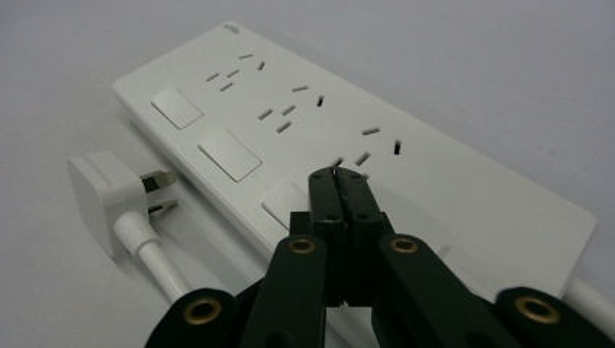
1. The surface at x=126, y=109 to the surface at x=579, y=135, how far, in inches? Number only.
9.2
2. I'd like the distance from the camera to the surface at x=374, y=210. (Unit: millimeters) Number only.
78
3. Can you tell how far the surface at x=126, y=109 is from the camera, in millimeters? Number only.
168
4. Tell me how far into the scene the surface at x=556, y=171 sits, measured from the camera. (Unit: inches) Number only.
5.7
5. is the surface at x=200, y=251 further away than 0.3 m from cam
No.
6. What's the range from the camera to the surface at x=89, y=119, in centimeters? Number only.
19.0
